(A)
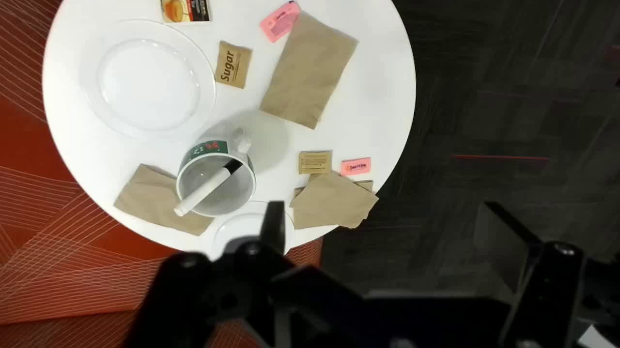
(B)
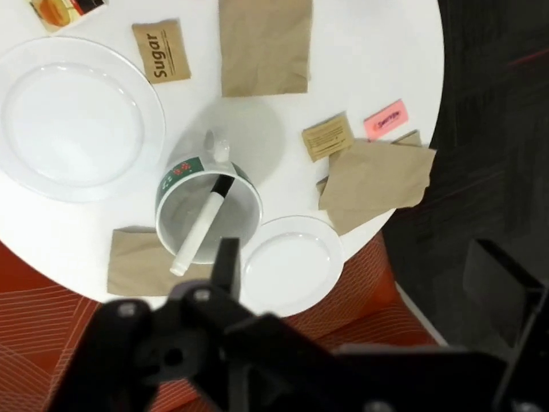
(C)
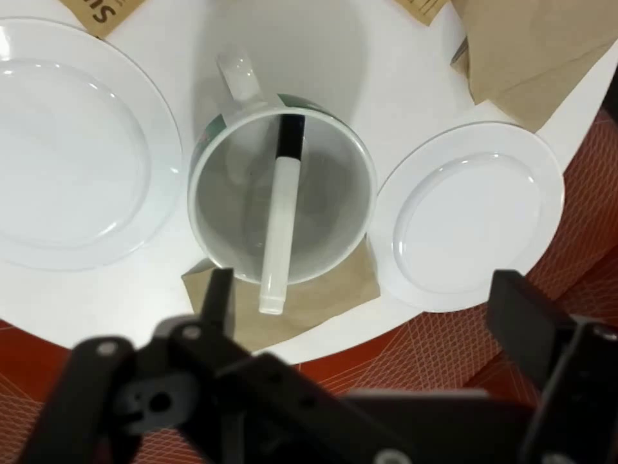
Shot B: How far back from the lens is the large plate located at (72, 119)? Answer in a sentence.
Looking through the camera, the large plate located at (72, 119) is about 18.2in away.
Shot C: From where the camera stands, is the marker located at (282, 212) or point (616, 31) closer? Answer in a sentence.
Of the marker located at (282, 212) and point (616, 31), the shallower in depth is the marker located at (282, 212).
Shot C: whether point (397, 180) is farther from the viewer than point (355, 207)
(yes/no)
Yes.
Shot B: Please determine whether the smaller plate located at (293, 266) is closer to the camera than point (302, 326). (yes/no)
Yes.
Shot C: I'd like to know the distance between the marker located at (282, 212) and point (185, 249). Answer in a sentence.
The real-world distance between the marker located at (282, 212) and point (185, 249) is approximately 4.6in.
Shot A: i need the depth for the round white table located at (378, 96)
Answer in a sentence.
The depth of the round white table located at (378, 96) is 25.0in.
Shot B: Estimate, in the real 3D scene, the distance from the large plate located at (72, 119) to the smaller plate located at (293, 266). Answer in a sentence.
The estimated distance from the smaller plate located at (293, 266) to the large plate located at (72, 119) is 14.4in.
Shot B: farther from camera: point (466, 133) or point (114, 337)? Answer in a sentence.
Of the pair point (466, 133) and point (114, 337), the one farther out is point (466, 133).
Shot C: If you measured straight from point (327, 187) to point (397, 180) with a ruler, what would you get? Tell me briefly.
Measured in 3D, the distance from point (327, 187) to point (397, 180) is 3.0in.
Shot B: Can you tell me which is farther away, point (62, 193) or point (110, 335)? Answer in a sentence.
From the camera's viewpoint, the farther of point (62, 193) and point (110, 335) is point (62, 193).
